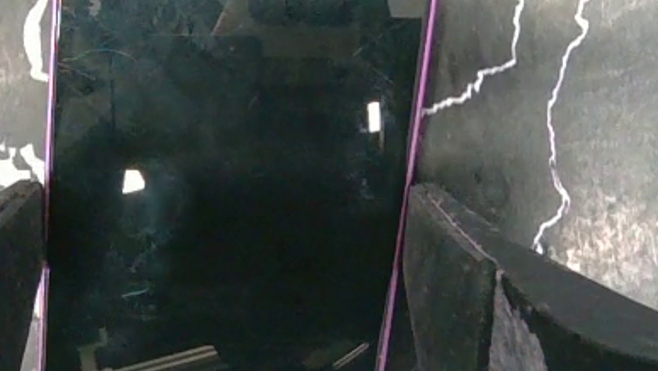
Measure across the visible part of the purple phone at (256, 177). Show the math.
True span: about 6.9 cm
Edge pixels: (48, 167), (407, 185)
Span in pixels = sqrt((407 - 48)^2 + (185 - 167)^2) = 359 px
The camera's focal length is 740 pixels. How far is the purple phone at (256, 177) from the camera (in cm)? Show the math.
Distance = focal length * true span / span in pixels = 740 * 6.9 / 359 = 14.2 cm
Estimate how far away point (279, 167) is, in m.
0.140
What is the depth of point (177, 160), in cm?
14.1
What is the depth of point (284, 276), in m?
0.145
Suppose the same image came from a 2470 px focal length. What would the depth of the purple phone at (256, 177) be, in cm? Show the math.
Distance = focal length * true span / span in pixels = 2470 * 6.9 / 359 = 47.5 cm
